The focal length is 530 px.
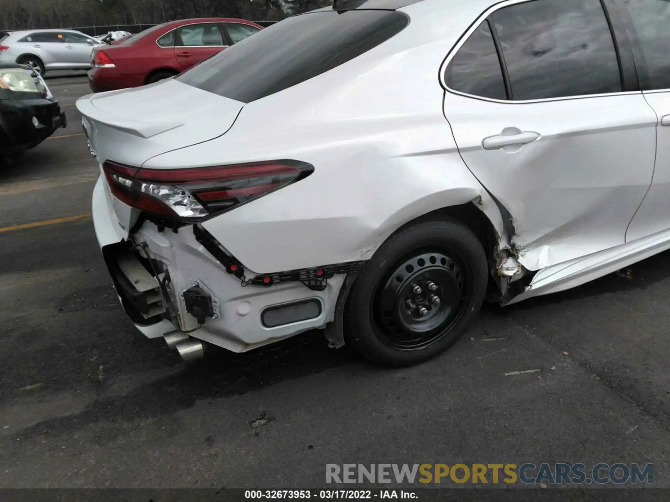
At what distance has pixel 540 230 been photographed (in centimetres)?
269

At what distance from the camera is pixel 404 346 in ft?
8.55

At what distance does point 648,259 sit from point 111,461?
145 inches

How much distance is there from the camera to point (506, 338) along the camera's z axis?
291 cm

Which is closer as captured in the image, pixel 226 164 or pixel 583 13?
pixel 226 164

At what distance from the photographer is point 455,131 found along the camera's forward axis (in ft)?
7.47

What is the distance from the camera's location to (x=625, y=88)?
9.00 feet

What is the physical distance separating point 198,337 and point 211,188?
67cm

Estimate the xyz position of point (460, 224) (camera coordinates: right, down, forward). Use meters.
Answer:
(0.59, -0.13, 2.48)

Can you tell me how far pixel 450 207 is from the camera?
243cm

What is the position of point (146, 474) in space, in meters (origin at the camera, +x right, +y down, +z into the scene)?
(-0.76, 0.90, 2.12)

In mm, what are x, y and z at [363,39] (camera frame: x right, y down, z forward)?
(127, -946, 2354)

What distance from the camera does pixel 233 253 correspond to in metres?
1.97

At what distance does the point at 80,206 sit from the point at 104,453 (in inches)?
137

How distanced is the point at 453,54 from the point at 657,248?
1885 millimetres

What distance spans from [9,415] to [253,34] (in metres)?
2.35

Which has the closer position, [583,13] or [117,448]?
[117,448]

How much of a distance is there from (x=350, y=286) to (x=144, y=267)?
3.02 ft

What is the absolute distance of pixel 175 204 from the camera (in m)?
1.90

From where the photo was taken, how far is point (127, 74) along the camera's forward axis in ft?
29.6
